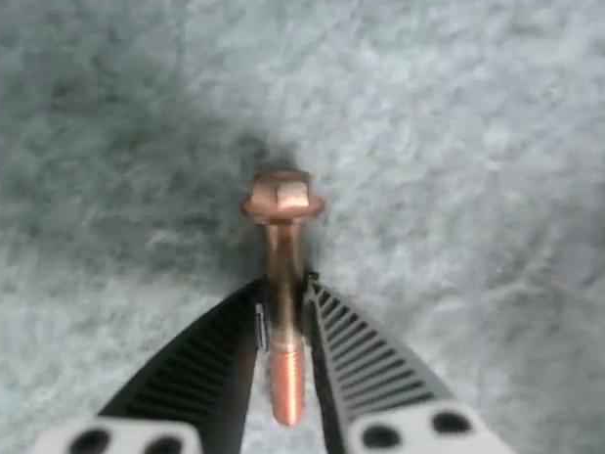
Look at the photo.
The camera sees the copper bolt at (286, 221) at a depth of one hundred six millimetres.
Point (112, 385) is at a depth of one hundred thirty-four millimetres.
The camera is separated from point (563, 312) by one hundred thirty-five millimetres.
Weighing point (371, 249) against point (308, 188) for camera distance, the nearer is point (308, 188).
